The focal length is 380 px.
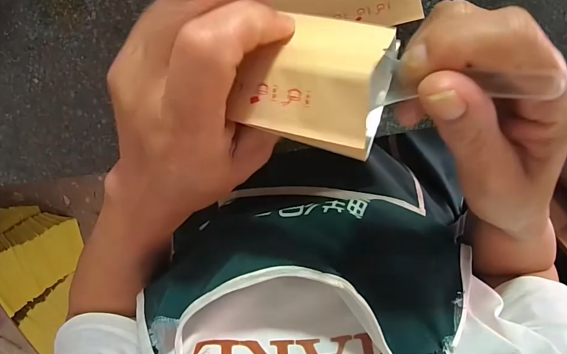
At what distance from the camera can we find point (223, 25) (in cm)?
11.0

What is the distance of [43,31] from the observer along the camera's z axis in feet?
0.772

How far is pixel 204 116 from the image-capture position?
12.6cm

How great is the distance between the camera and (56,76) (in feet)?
0.829

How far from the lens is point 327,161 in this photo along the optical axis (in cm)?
34.1

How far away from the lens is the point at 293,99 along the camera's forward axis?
13.3cm
